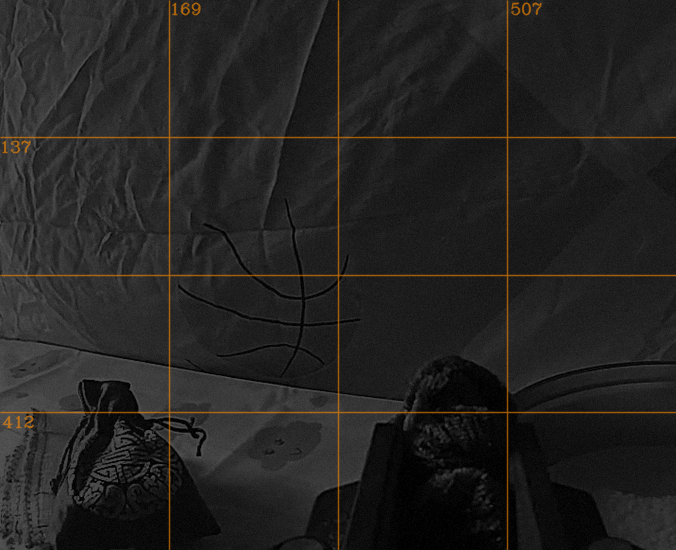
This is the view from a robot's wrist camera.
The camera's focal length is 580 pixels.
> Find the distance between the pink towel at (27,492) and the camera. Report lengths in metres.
The camera is 0.271 meters from the pink towel at (27,492).
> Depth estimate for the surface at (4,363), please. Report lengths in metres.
Somewhere near 0.530 meters.
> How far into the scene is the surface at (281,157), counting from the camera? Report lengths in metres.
Depth: 0.385 meters.
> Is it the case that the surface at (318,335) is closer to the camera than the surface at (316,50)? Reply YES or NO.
NO
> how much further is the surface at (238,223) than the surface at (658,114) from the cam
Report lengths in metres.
Around 0.111 meters deeper.
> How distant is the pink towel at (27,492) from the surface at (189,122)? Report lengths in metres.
0.268 meters or so.
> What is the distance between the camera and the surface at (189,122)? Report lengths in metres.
I'd estimate 0.404 meters.
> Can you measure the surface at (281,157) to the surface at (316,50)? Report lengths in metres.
The distance is about 0.075 meters.
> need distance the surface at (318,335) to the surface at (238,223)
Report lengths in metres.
My estimate is 0.101 meters.
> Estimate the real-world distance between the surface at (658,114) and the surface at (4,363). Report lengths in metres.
~0.617 meters
